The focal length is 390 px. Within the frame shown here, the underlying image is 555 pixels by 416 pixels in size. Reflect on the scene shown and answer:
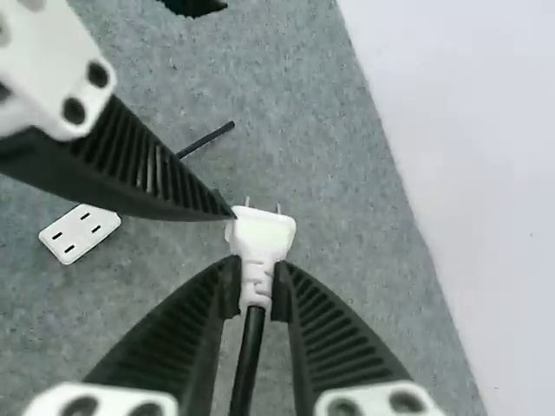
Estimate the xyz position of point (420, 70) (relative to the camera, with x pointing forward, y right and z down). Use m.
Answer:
(0.452, 0.168, -0.151)

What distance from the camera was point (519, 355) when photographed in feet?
1.544

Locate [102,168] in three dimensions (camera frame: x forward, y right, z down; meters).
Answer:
(0.106, -0.046, -0.009)

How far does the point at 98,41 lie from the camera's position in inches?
13.35

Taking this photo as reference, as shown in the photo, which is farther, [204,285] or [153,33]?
[153,33]

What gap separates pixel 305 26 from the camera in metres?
0.466

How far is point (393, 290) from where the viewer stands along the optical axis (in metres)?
0.487

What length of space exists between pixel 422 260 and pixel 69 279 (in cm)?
41.8

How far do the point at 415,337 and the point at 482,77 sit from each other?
0.315 metres

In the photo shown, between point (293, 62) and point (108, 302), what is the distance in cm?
31.4

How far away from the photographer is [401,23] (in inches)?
17.73

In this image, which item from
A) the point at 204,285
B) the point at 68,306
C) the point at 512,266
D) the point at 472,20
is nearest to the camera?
the point at 204,285

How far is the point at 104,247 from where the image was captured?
1.036 ft

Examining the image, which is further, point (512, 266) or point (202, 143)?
point (512, 266)

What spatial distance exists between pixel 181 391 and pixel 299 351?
2.8 centimetres

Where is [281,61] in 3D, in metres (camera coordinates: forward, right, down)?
(0.440, 0.010, -0.158)

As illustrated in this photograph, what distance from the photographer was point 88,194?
0.368ft

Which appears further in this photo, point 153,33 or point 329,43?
point 329,43

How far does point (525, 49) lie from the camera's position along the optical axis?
0.367m

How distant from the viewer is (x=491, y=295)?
0.473 m

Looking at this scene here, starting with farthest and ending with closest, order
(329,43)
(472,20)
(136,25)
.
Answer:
(329,43)
(472,20)
(136,25)

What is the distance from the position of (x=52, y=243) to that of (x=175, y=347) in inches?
9.22

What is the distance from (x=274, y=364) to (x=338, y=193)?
19.9 centimetres
